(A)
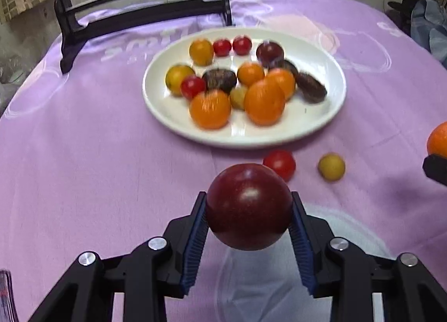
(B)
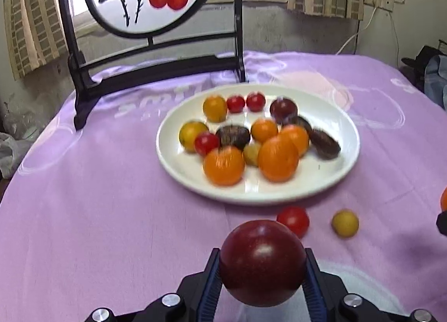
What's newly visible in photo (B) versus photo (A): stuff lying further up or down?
up
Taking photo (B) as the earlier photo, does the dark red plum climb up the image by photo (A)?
yes
